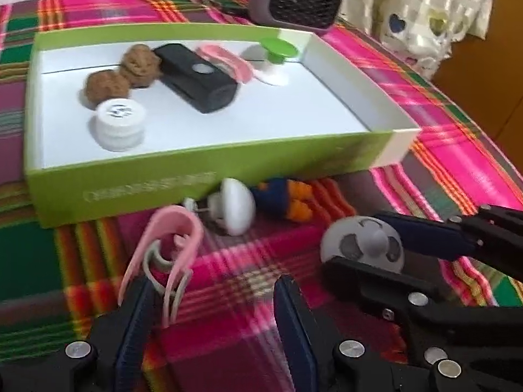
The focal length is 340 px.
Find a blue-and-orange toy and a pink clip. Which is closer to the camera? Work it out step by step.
Blue-and-orange toy: pixel (282, 198), depth ≈ 16.1 cm
Pink clip: pixel (175, 220), depth ≈ 13.9 cm
Compare the depths: 13.9 < 16.1
Answer: pink clip
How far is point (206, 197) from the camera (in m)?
0.164
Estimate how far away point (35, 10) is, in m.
0.301
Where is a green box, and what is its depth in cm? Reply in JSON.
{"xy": [342, 101], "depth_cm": 26.7}
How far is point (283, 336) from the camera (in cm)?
10.0
